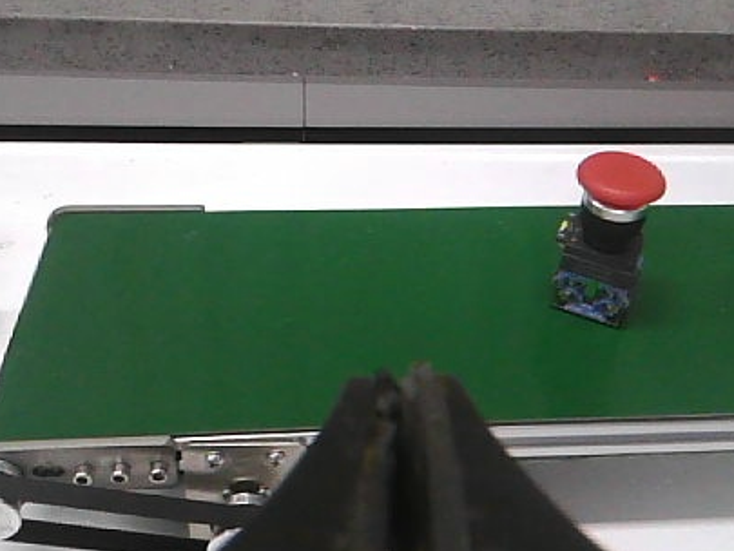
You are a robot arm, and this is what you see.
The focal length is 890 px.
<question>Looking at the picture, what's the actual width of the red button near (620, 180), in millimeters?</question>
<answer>38 millimeters.</answer>
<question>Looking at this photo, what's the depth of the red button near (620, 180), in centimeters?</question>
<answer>39.0 centimeters.</answer>
